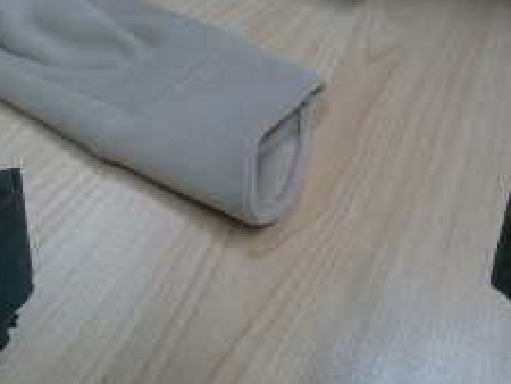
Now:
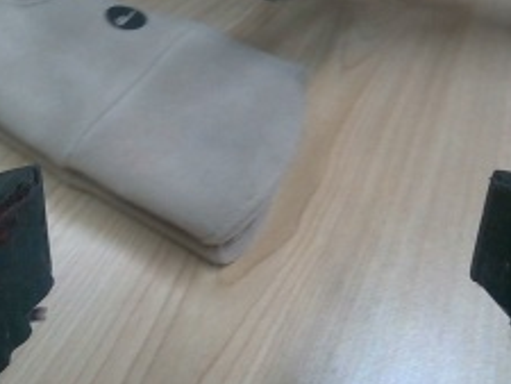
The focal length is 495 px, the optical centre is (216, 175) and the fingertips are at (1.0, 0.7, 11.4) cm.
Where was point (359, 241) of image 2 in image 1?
[391, 219]
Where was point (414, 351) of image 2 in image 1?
[450, 325]
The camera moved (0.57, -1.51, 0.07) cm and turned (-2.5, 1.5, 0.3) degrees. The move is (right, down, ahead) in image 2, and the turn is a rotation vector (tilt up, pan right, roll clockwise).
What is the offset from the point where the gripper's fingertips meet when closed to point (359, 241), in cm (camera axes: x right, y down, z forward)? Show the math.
In image 1: (391, 219)
Lens distortion: small
Without the rotation = (391, 219) rotated by (2.5, -1.5, -0.3) degrees = (376, 196)
Disparity in y = 196 − 241 = -45 px
Pixels from centre = 196 − 175 = 21 px
Depth = (focal length × move down − pixels from centre × move ahead) / disparity = (495 × (-1.51) − 21 × 0.07) / (-45) = (-747.45 − 1.47) / (-45) = -748.92 / (-45) = 16.6 cm
Right of the camera = (x − centre x) × depth / focal length = (359 − 216) × 16.6 / 495 = 4.8 cm
Down from the camera = (y − centre y) × depth / focal length = (241 − 175) × 16.6 / 495 = 2.2 cm
Offset = (right, down, depth) − fingertips = (4.8, 2.2, 16.6) − (1.0, 0.7, 11.4) = (3.8, 1.5, 5.2) cm
Would closing now pinch that exact spot? no
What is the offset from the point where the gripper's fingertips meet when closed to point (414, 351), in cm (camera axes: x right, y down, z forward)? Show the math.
In image 1: (450, 325)
Lens distortion: small
Without the rotation = (450, 325) rotated by (2.5, -1.5, -0.3) degrees = (432, 299)
Disparity in y = 299 − 351 = -52 px
Pixels from centre = 299 − 175 = 124 px
Depth = (focal length × move down − pixels from centre × move ahead) / disparity = (495 × (-1.51) − 124 × 0.07) / (-52) = (-747.45 − 8.68) / (-52) = -756.13 / (-52) = 14.5 cm
Right of the camera = (x − centre x) × depth / focal length = (414 − 216) × 14.5 / 495 = 5.8 cm
Down from the camera = (y − centre y) × depth / focal length = (351 − 175) × 14.5 / 495 = 5.2 cm
Offset = (right, down, depth) − fingertips = (5.8, 5.2, 14.5) − (1.0, 0.7, 11.4) = (4.8, 4.5, 3.1) cm
Would closing now pinch that exact spot? no
